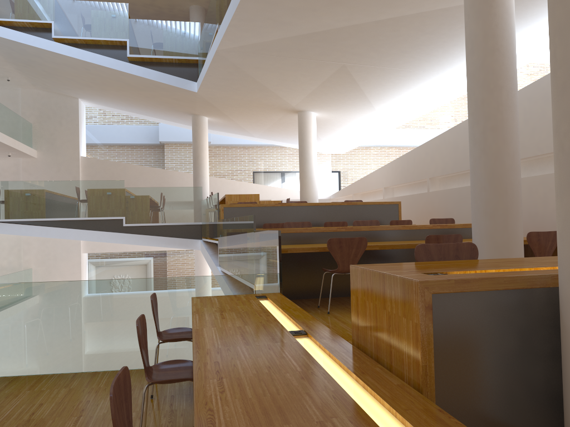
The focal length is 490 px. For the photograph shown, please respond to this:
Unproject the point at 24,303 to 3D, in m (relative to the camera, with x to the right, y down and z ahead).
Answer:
(-2.16, 0.75, 4.09)

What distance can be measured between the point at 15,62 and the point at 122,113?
3.55 m

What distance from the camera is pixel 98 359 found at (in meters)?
4.15

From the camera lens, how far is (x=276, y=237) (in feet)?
14.5

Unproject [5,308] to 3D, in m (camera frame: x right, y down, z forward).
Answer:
(-2.31, 0.79, 4.08)

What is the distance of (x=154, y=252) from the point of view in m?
15.0

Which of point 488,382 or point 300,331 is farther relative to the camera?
point 300,331

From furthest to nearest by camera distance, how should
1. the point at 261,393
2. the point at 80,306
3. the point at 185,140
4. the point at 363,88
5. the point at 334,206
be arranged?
the point at 185,140 → the point at 363,88 → the point at 334,206 → the point at 80,306 → the point at 261,393

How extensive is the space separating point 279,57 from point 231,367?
648 centimetres

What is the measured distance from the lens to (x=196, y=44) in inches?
422

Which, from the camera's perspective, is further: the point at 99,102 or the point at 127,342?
the point at 99,102

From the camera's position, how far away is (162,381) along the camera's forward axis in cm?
255

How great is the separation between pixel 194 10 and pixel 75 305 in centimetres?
1112

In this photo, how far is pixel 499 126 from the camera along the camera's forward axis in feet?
14.1

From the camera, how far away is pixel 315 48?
7.29 metres

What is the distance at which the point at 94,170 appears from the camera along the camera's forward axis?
14.5 metres

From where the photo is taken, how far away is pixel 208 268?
13.2 metres

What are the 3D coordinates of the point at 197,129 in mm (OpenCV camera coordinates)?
(-2348, -2259, 13221)

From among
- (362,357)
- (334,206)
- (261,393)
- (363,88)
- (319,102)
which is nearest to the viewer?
(261,393)

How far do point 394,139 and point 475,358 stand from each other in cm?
976

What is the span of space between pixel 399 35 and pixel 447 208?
3.30 m

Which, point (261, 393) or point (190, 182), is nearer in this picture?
point (261, 393)

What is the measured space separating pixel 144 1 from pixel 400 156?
818 centimetres
